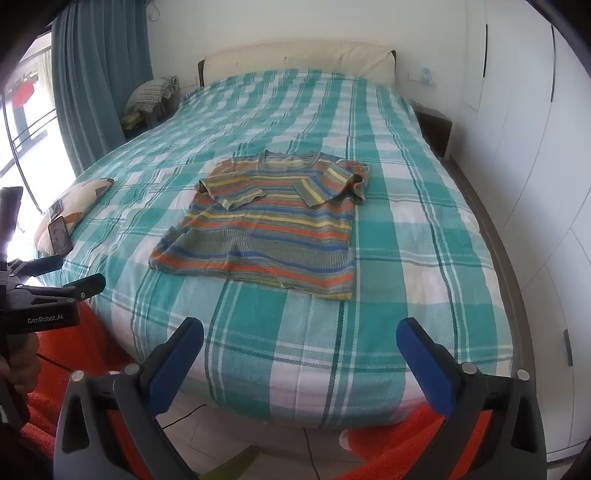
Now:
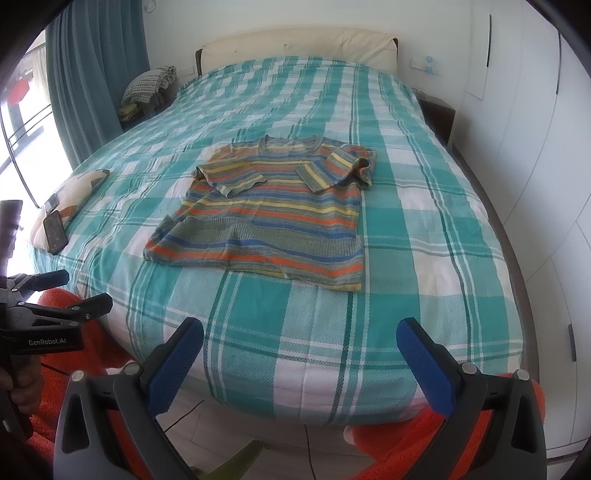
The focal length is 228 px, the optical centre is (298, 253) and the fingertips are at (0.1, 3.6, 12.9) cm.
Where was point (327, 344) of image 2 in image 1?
[320, 348]
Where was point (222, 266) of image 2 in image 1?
[224, 275]
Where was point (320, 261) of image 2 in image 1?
[314, 272]
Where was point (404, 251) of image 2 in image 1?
[394, 262]
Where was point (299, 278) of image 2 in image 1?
[295, 287]
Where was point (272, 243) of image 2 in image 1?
[269, 254]
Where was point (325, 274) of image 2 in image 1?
[319, 284]
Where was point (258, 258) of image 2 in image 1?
[257, 269]
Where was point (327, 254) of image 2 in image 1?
[321, 265]
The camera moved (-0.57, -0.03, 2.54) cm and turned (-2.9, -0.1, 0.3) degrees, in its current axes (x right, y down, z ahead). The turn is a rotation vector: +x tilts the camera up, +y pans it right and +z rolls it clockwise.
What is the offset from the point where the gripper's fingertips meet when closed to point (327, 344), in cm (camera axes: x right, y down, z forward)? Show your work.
Match in image 1: (320, 348)
Lens distortion: small
Without the rotation = (320, 348) rotated by (2.9, 0.1, -0.3) degrees = (320, 335)
Disparity in y = 335 - 344 = -9 px, too small to triangulate
Depth ≈ 25.7 cm
Right of the camera ≈ 3.5 cm
Down from the camera ≈ 10.9 cm
From the fingertips = (right, down, depth) - fingertips = (3.5, 10.9, 25.7) - (0.1, 3.6, 12.9) = (3.4, 7.3, 12.8) cm
Between the fingers? no
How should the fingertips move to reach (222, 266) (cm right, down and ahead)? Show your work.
Match in image 1: (224, 275)
Lens distortion: small
Without the rotation = (224, 275) rotated by (2.9, 0.1, -0.3) degrees = (225, 264)
Disparity in x = 225 - 222 = 3 px, too small to triangulate
Depth ≈ 31.8 cm
Right of the camera ≈ -11.0 cm
Down from the camera ≈ 1.8 cm
From the fingertips = (right, down, depth) - fingertips = (-11.0, 1.8, 31.8) - (0.1, 3.6, 12.9) = (-11.1, -1.8, 18.9) cm
Between the fingers? no
